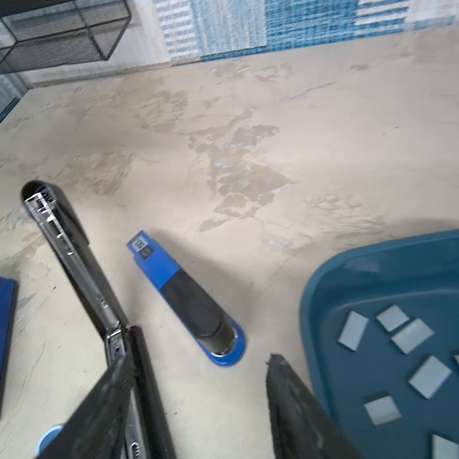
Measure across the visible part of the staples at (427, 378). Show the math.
Physical span ≈ 2.5 cm
Edges: (418, 391), (441, 363)
Span in the image = √((441 − 418)² + (391 − 363)²) = 36 px
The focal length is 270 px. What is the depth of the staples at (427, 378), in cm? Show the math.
Depth = focal length × physical span / span in the image = 270 × 2.5 / 36 = 18.8 cm
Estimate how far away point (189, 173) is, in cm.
36.4
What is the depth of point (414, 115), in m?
0.313
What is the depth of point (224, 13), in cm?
47.5
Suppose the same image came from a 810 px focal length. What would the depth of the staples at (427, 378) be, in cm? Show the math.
Depth = focal length × physical span / span in the image = 810 × 2.5 / 36 = 56.2 cm
